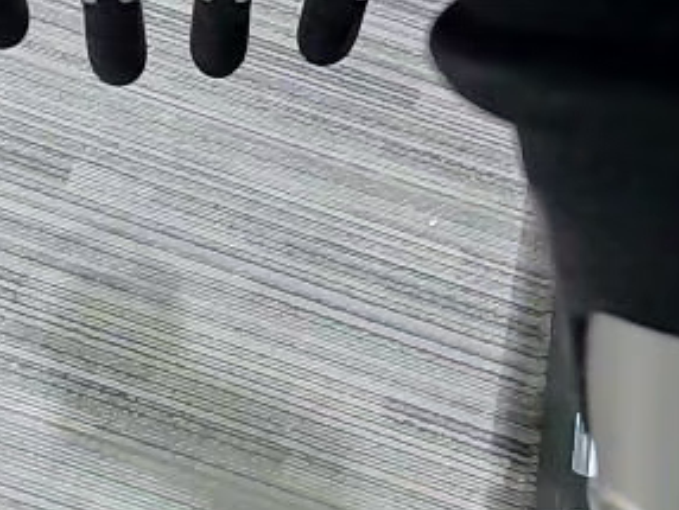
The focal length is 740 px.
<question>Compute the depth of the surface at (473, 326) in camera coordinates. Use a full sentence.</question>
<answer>From the viewpoint of this photo, the surface at (473, 326) is 25.5 in away.</answer>
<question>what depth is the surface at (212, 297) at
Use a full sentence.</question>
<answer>Measured from the camera, the surface at (212, 297) is 23.2 in away.</answer>
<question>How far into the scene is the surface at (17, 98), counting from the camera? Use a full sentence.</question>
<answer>From the lens, the surface at (17, 98) is about 23.0 in away.</answer>
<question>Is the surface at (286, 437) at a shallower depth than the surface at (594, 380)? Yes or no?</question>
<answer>no</answer>
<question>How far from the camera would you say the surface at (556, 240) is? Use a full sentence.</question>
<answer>Seen from the camera, the surface at (556, 240) lies at a depth of 3.0 in.</answer>
